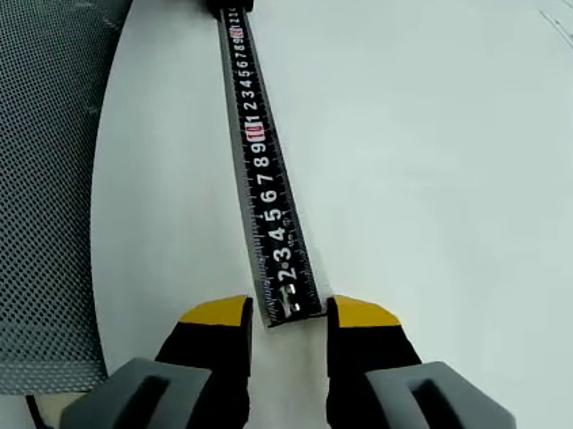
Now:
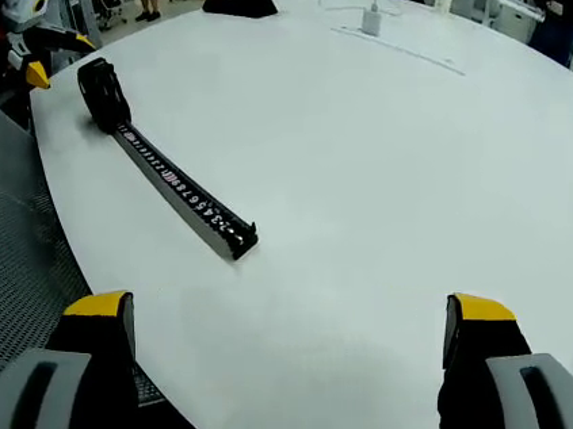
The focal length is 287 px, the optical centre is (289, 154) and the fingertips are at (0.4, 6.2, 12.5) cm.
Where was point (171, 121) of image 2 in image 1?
[294, 29]
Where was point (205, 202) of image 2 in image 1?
[276, 193]
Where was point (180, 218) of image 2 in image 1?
[235, 186]
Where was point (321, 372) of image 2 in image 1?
out of view
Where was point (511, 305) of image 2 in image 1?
out of view
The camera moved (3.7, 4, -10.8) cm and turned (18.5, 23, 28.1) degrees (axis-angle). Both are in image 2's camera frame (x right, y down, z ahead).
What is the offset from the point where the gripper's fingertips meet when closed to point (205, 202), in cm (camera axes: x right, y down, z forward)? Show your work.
In image 1: (276, 193)
Lens distortion: small
Corrected for the turn = (276, 193) rotated by (-18.5, -23, -28.1) degrees = (199, 335)
Disparity in y = 335 - 202 = 133 px
Pixels from centre = 335 - 154 = 181 px
Depth = (focal length * move down - pixels from centre * move ahead) / disparity = (287 * 4 - 181 * (-10.8)) / 133 = (1148 - (-1954.8)) / 133 = 3102.8 / 133 = 23.3 cm
Right of the camera: about -7.1 cm
Down from the camera: about 4.0 cm
From the fingertips = (right, down, depth) - fingertips = (-7.1, 4.0, 23.3) - (0.4, 6.2, 12.5) = (-7.5, -2.2, 10.8) cm
Between the fingers? no
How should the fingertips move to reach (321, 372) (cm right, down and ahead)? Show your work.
In image 1: out of view, so can't triangulate
Depth: about 14.0 cm
Right of the camera: about 2.0 cm
Down from the camera: about 13.6 cm
From the fingertips = (right, down, depth) - fingertips = (2.0, 13.6, 14.0) - (0.4, 6.2, 12.5) = (1.6, 7.4, 1.5) cm
Between the fingers? no
